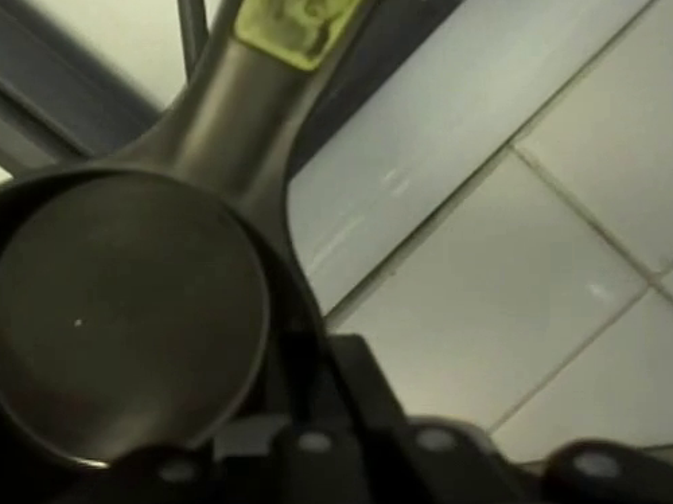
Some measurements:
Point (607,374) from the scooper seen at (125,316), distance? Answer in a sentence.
The segment joining point (607,374) and the scooper seen at (125,316) has a length of 25.7 centimeters.
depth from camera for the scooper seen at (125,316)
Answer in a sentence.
The distance from the camera to the scooper seen at (125,316) is 17.1 centimeters.
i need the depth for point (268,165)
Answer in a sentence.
In camera coordinates, point (268,165) has a depth of 15.1 centimeters.
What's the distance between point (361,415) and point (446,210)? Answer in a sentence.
The direct distance between point (361,415) and point (446,210) works out to 20.4 centimeters.
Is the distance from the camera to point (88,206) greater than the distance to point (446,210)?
No.
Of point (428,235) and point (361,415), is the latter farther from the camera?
No.
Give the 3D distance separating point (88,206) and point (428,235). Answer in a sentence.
The straight-line distance between point (88,206) and point (428,235) is 19.0 centimeters.
